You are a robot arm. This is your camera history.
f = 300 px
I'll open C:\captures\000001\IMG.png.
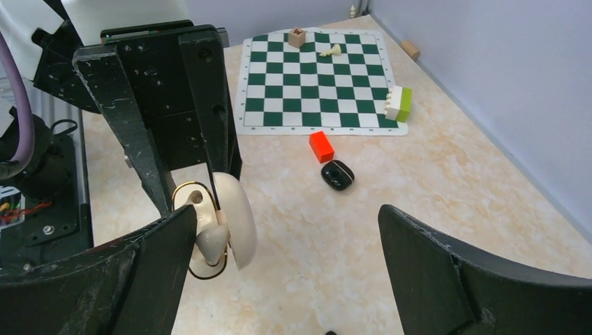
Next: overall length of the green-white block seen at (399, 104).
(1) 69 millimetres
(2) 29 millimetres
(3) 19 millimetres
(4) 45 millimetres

(1) 69 millimetres

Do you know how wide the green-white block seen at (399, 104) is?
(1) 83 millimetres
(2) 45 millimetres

(2) 45 millimetres

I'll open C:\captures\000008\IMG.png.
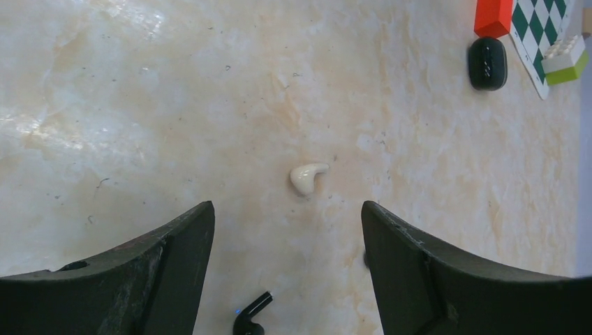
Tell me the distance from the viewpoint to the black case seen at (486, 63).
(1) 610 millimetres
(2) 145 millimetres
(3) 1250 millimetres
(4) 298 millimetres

(4) 298 millimetres

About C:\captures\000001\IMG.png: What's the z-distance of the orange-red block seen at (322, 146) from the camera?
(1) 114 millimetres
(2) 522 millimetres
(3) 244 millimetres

(2) 522 millimetres

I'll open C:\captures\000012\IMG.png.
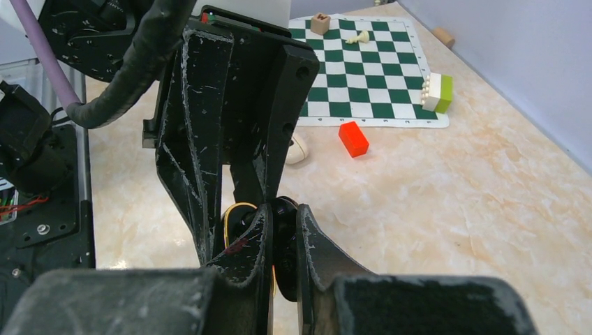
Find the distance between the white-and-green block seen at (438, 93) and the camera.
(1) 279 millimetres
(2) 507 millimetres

(2) 507 millimetres

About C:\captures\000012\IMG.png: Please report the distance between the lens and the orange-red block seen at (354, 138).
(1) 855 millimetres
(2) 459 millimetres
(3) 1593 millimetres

(2) 459 millimetres

